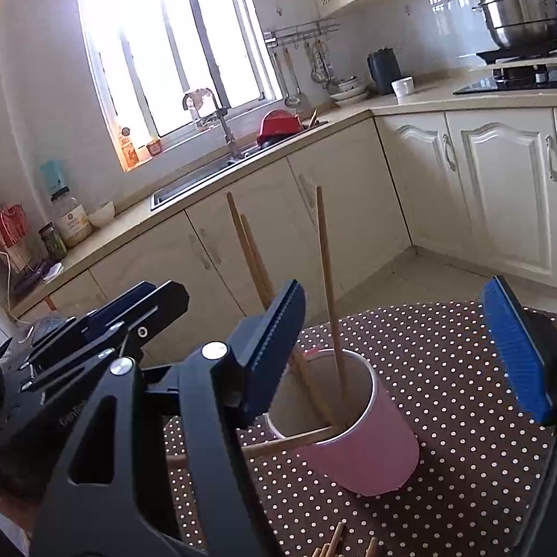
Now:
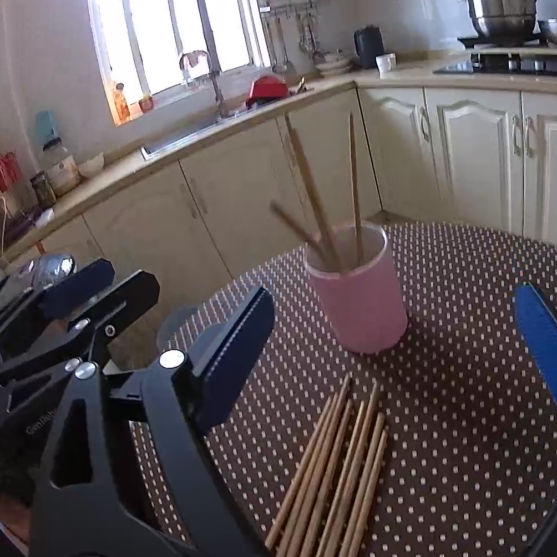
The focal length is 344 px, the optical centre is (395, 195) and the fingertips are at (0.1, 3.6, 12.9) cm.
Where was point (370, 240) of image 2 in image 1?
[356, 383]
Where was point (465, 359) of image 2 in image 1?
[477, 499]
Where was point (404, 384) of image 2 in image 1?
[409, 542]
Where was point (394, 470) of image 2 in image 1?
out of view
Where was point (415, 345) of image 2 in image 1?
[427, 489]
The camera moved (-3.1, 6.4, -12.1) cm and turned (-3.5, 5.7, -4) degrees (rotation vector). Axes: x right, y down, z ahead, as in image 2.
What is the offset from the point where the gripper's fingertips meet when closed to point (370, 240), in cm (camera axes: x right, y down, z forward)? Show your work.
In image 1: (356, 383)
Lens distortion: too large to triangulate
Depth ≈ 33.8 cm
Right of the camera = (x − centre x) × depth / focal length = (370 − 395) × 33.8 / 344 = -2.5 cm
Down from the camera = (y − centre y) × depth / focal length = (240 − 195) × 33.8 / 344 = 4.4 cm
From the fingertips = (right, down, depth) − fingertips = (-2.5, 4.4, 33.8) − (0.1, 3.6, 12.9) = (-2.6, 0.8, 20.9) cm
Would closing now pinch that exact spot? no
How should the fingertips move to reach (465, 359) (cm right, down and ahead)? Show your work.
In image 1: (477, 499)
Lens distortion: too large to triangulate
Depth ≈ 30.0 cm
Right of the camera ≈ 6.8 cm
Down from the camera ≈ 15.9 cm
From the fingertips = (right, down, depth) − fingertips = (6.8, 15.9, 30.0) − (0.1, 3.6, 12.9) = (6.7, 12.3, 17.1) cm
Would closing now pinch that exact spot? no
